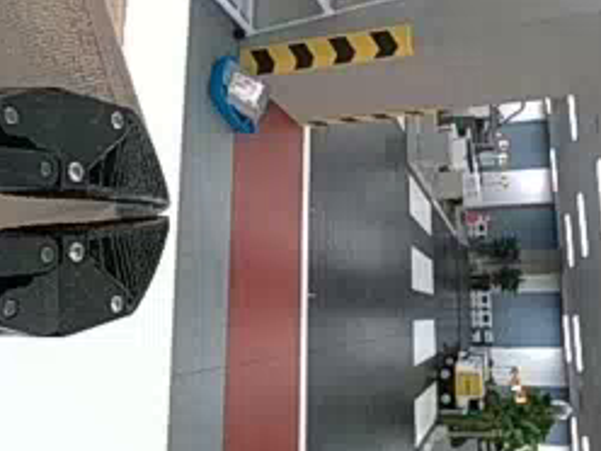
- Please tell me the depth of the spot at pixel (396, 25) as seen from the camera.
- 7.1 ft.
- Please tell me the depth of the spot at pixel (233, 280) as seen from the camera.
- 7.5 ft.
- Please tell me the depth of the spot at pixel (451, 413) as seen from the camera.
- 26.2 ft.
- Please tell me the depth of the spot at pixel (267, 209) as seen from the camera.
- 8.7 ft.
